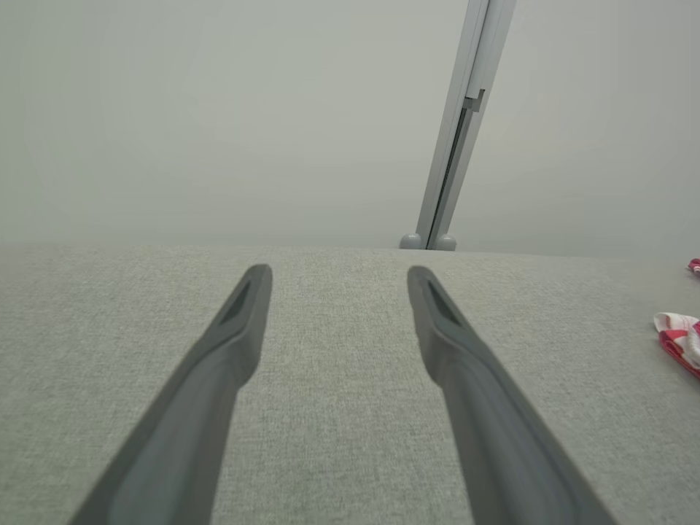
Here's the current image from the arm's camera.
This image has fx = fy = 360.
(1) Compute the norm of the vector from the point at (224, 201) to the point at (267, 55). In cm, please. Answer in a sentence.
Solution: The distance of the point at (224, 201) from the point at (267, 55) is about 24.5 cm.
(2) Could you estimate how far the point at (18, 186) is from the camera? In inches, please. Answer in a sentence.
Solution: The point at (18, 186) lies at roughly 22.4 in from the camera.
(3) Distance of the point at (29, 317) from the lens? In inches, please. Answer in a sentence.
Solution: The point at (29, 317) appears at a camera distance of 9.2 in.
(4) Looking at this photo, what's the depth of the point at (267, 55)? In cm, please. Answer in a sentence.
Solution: The point at (267, 55) is at a depth of 50.3 cm.
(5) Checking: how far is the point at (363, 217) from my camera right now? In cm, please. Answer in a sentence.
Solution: The point at (363, 217) lies at roughly 65.8 cm from the camera.
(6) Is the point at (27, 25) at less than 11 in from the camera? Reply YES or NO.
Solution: NO
